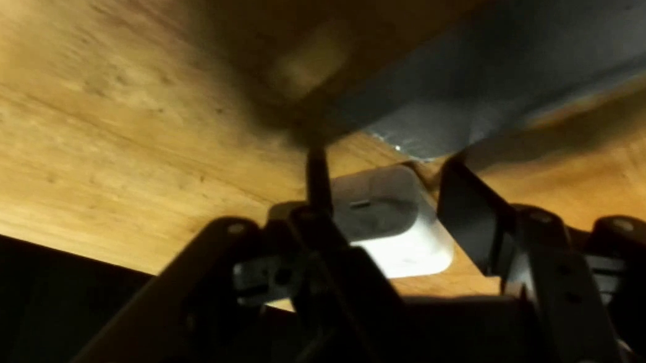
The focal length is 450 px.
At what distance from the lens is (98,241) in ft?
0.84

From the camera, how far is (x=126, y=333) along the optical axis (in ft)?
0.27

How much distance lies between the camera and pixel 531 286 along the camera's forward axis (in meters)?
0.09

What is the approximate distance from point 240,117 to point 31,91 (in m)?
0.06

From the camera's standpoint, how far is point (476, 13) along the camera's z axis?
0.10m

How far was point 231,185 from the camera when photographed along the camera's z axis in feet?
0.62

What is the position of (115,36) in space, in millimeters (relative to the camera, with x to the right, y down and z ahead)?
(-54, -38, 117)

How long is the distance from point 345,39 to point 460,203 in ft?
0.21

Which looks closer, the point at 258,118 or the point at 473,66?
the point at 473,66

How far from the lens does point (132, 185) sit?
0.633 ft

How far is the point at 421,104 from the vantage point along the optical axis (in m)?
0.14

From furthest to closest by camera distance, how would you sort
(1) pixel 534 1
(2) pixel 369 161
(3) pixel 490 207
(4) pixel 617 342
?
(2) pixel 369 161 → (3) pixel 490 207 → (1) pixel 534 1 → (4) pixel 617 342

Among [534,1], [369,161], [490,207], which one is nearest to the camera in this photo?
[534,1]

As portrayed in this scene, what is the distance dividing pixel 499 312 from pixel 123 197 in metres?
0.17

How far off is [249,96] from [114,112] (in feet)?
0.15

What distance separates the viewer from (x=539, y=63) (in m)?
0.12

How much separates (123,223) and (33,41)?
0.424ft

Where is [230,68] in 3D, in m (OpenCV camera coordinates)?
(-0.026, -0.032, 0.125)

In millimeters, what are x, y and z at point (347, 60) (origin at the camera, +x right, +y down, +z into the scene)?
(7, -32, 121)

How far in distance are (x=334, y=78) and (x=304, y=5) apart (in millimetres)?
26

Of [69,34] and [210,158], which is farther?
[210,158]

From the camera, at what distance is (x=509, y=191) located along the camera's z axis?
18.3 cm

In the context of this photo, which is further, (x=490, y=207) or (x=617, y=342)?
(x=490, y=207)
